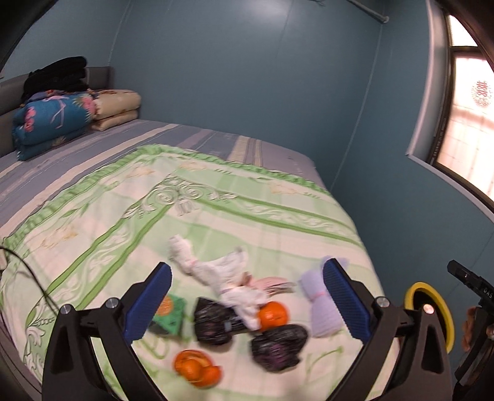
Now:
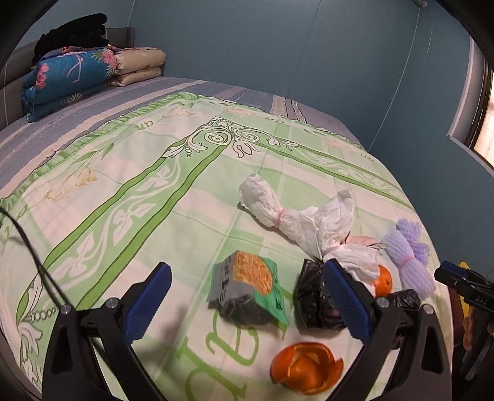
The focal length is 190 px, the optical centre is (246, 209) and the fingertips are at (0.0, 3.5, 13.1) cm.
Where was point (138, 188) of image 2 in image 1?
[104, 243]
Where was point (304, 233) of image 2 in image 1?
[210, 278]
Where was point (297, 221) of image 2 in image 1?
[203, 270]
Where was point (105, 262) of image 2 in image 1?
[84, 292]
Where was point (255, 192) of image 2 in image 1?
[174, 249]
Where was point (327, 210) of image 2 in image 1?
[226, 261]
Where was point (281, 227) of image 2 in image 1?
[194, 273]
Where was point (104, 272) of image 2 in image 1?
[84, 298]
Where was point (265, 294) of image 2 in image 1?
[162, 316]
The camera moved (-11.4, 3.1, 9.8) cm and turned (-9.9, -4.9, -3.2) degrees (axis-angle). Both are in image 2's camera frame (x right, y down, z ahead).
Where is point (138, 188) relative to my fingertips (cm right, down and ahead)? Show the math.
Match in image 1: (104, 243)
Lens distortion: too large to triangulate
Depth ~ 24.5 cm
Right of the camera ~ -16.0 cm
Down from the camera ~ -3.1 cm
From the fingertips = (right, down, depth) - fingertips = (-16.0, -3.1, 24.5) - (0.0, 3.5, 13.1) = (-16.0, -6.6, 11.4) cm
Between the fingers? no
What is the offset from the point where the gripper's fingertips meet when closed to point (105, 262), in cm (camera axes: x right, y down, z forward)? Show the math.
Match in image 1: (84, 292)
Lens distortion: too large to triangulate
Depth ~ 15.2 cm
Right of the camera ~ -14.8 cm
Down from the camera ~ 5.5 cm
From the fingertips = (right, down, depth) - fingertips = (-14.8, 5.5, 15.2) - (0.0, 3.5, 13.1) = (-14.8, 2.0, 2.1) cm
Between the fingers? no
